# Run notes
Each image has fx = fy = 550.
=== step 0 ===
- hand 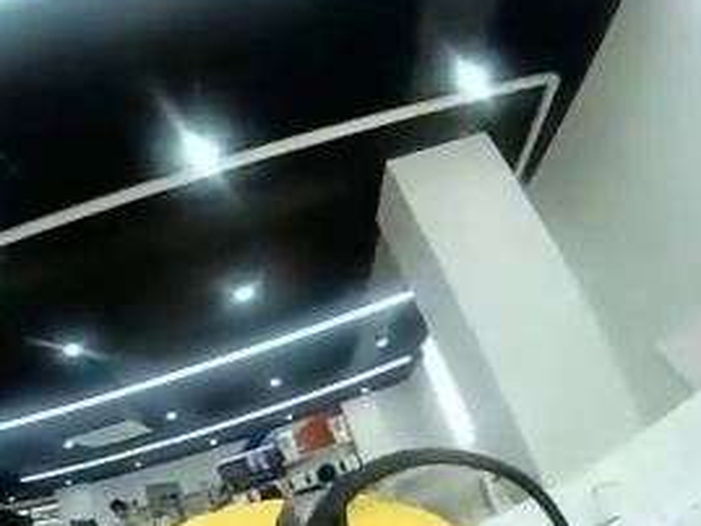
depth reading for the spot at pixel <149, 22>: 2.13 m
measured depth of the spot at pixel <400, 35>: 2.72 m
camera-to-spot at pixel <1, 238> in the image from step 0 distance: 2.44 m
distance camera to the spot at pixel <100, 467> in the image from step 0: 4.74 m
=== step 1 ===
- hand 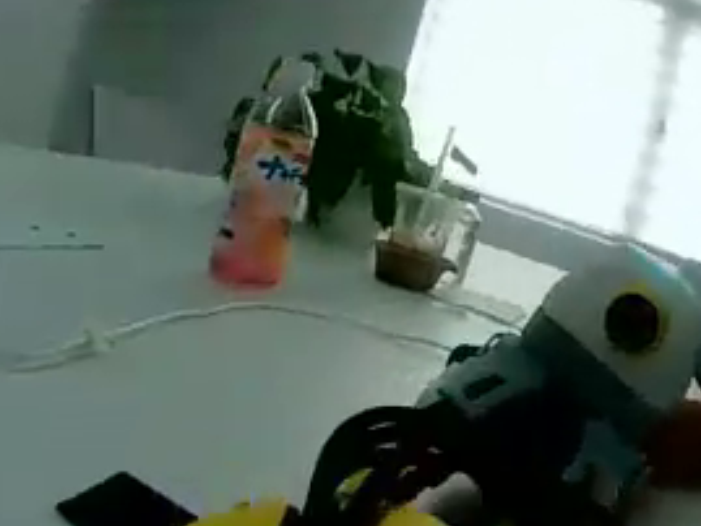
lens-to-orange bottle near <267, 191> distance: 0.44 m
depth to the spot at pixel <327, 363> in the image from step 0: 5.34 m
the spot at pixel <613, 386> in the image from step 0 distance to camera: 2.61 m
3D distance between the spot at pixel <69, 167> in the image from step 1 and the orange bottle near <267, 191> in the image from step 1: 0.53 m
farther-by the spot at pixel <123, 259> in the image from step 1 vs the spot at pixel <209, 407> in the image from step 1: 0.18 m
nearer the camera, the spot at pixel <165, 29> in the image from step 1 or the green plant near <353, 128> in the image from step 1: the green plant near <353, 128> in the image from step 1
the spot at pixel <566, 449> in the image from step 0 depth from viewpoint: 2.47 m
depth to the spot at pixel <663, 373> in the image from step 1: 0.19 m
